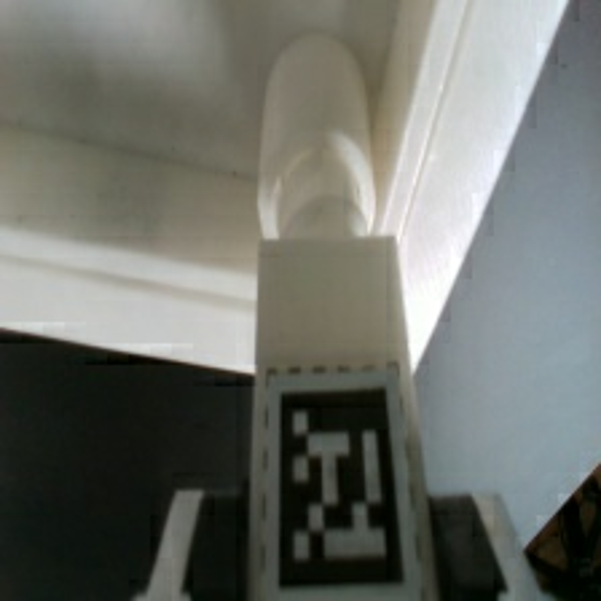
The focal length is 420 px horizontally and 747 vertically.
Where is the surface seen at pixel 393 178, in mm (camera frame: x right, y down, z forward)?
(24, -18, 117)

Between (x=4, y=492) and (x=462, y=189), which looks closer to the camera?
(x=462, y=189)

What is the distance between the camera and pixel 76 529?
0.29m

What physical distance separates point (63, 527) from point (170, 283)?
210 millimetres

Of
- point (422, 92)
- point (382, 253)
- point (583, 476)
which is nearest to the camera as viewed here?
point (382, 253)

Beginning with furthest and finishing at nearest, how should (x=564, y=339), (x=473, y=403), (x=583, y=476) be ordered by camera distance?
(x=583, y=476) > (x=473, y=403) > (x=564, y=339)

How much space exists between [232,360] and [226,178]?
37 millimetres

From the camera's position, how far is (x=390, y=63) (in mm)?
127

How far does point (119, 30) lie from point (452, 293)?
13.8 cm

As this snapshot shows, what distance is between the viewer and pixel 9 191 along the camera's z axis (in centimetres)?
12.8

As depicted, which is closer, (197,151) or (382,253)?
(382,253)

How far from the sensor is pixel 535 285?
0.590ft

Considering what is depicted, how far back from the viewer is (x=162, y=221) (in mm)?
136

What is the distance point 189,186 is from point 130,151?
0.071ft

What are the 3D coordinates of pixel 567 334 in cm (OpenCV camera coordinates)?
(12.0, 1.0, 19.4)

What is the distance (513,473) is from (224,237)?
201 millimetres

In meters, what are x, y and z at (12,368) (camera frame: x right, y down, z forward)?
(-0.141, 0.020, 0.205)

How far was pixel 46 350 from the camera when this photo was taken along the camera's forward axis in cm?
19.9

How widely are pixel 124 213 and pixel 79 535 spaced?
21.2 cm

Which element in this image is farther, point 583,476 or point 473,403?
point 583,476

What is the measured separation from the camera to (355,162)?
101 millimetres

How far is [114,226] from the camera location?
0.13m

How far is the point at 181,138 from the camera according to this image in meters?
0.14
